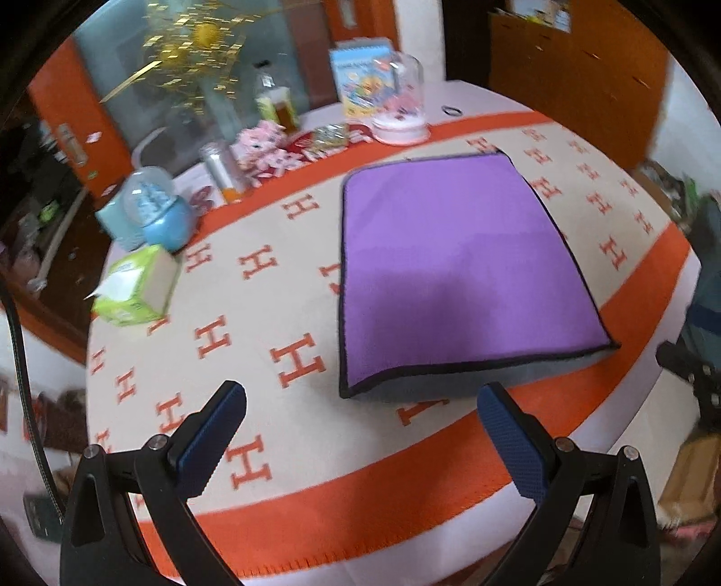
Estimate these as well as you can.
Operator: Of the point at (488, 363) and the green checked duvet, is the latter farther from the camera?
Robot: green checked duvet not visible
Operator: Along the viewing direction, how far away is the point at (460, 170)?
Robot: 368 millimetres
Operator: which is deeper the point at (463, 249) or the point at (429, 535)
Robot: the point at (463, 249)
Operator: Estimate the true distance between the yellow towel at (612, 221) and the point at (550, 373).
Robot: not in this picture
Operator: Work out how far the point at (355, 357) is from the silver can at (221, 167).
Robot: 358 millimetres
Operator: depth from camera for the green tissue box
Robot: 277 millimetres
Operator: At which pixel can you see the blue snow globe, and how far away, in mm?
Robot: (158, 212), 334 millimetres
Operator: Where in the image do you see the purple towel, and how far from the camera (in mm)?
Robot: (460, 262), 288 millimetres
